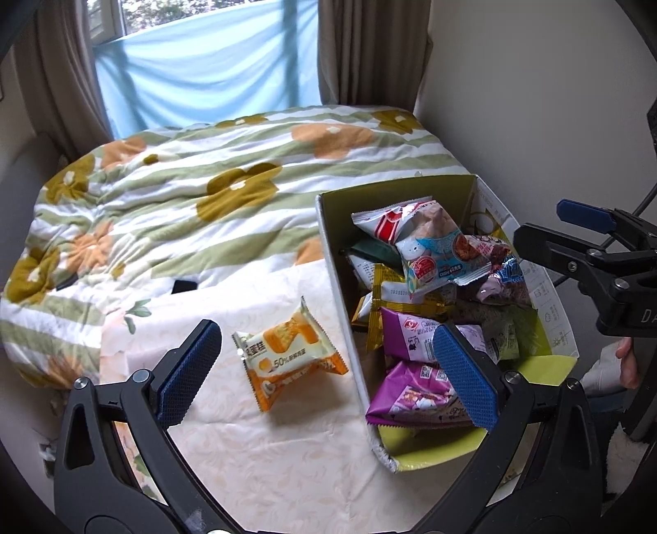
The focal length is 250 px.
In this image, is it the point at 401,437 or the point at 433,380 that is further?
the point at 401,437

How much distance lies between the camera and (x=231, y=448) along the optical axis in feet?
0.755

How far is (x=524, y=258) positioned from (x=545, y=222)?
828 millimetres

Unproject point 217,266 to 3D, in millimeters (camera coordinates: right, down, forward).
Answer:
(-285, 40, 595)

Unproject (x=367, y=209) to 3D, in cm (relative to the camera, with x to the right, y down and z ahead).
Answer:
(4.9, -5.4, 32.7)

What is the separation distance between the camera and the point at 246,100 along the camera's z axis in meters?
1.192

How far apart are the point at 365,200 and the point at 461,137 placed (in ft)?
3.170

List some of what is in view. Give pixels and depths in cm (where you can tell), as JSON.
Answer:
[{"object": "pale floral cloth", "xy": [262, 459], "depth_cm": 22.6}, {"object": "flowered green-striped quilt", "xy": [197, 192], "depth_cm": 74.6}, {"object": "open cardboard box", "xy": [334, 263]}]

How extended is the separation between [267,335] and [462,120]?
1158 mm

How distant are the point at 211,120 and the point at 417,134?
1114 mm

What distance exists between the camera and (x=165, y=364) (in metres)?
0.072

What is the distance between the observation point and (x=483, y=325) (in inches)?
9.33

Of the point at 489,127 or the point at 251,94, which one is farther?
the point at 251,94

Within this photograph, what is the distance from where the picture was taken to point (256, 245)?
2.063ft

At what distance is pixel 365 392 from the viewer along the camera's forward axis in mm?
176

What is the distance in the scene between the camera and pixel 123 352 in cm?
28.4

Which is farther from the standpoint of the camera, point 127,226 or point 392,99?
point 392,99

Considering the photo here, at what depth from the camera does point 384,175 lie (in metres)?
0.809
